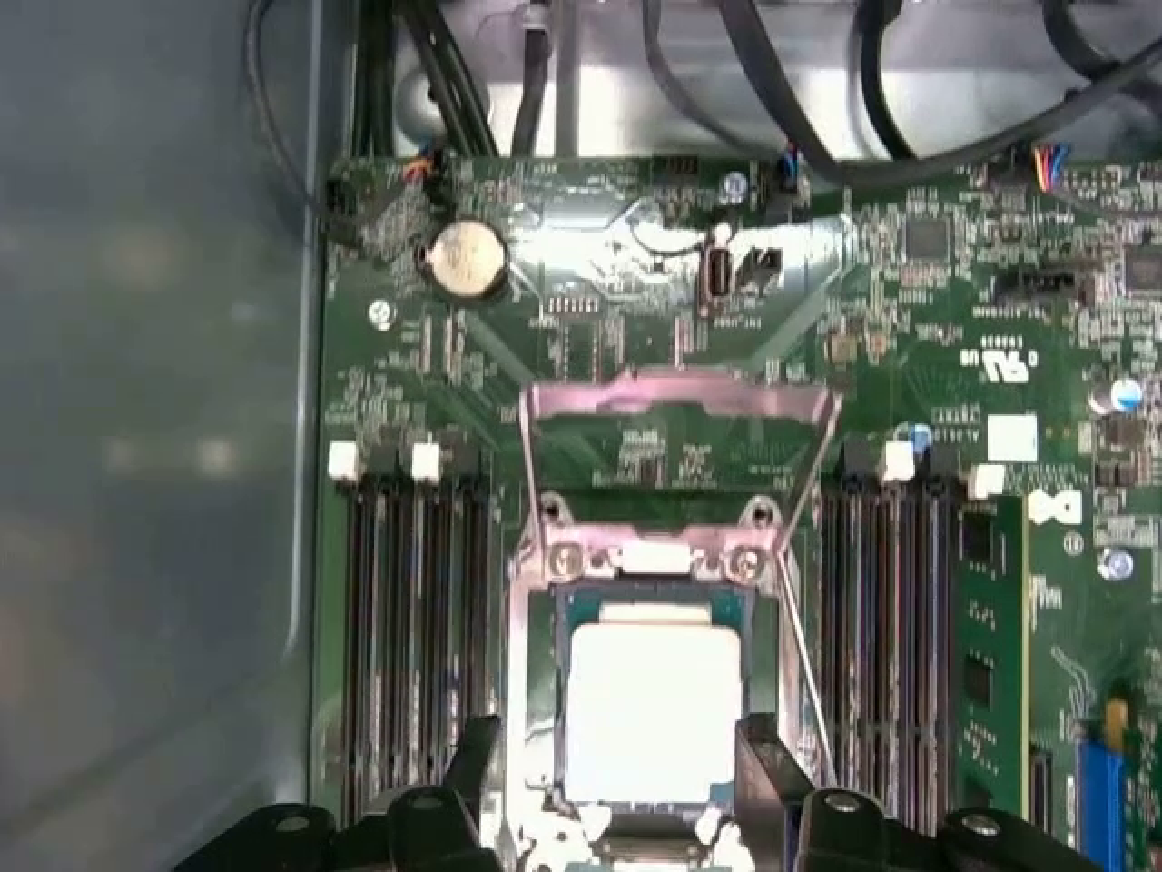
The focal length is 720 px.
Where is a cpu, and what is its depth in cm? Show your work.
Location: (654, 705)
Edge pixels: (653, 604), (653, 803)
Apparent size = 803 - 604 = 199 px
True size ~ 5.0 cm
Distance = focal length * true size / apparent size = 720 * 5.0 / 199 = 18.1 cm
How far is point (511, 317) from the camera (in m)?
0.19
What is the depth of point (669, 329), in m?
0.19
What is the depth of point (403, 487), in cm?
18.4
